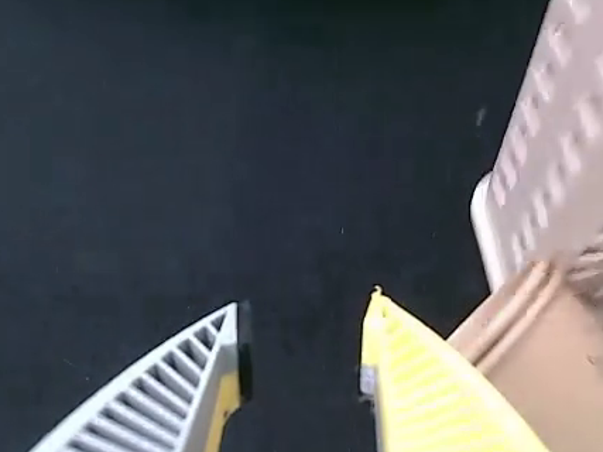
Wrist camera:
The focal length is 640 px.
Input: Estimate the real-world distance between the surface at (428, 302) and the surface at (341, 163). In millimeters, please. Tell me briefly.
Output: distance from the surface at (428, 302) to the surface at (341, 163) is roughly 84 mm
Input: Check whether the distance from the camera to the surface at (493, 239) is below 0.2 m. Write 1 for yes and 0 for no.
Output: 0
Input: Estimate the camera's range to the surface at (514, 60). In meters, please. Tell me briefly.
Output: From the lens, the surface at (514, 60) is about 0.323 m away.
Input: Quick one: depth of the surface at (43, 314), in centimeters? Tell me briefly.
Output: The surface at (43, 314) lies at roughly 29.3 cm from the camera.
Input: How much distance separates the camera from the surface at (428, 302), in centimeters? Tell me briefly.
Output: The surface at (428, 302) has a depth from the camera of 26.3 cm.
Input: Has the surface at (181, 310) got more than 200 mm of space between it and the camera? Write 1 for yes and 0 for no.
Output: 1
